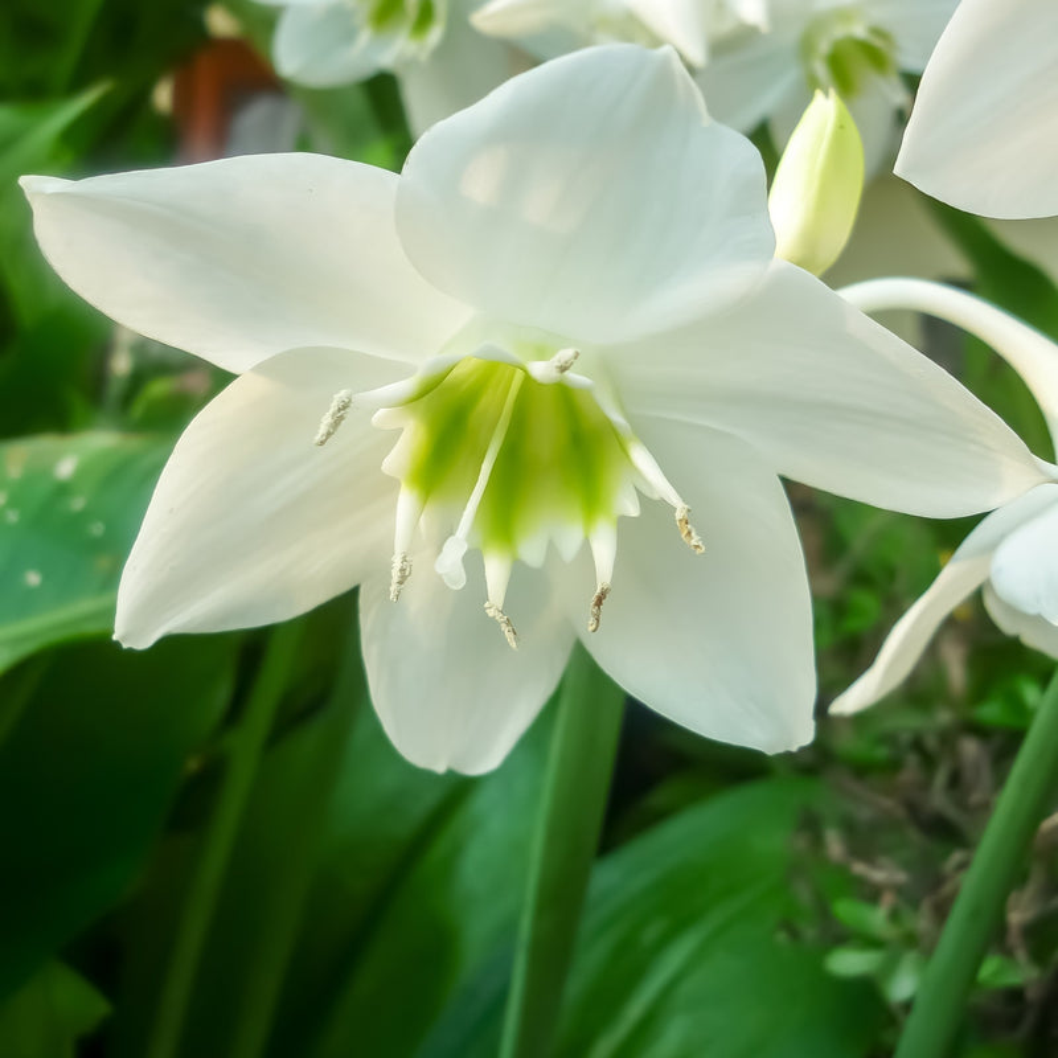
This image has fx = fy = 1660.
estimated width of the green throat of flower at (509,468): 2.3 centimeters
the green throat of flower at (509,468) maximum length: 3.4 centimeters
the white petal at (245,258) grip opening: 1.6 centimeters
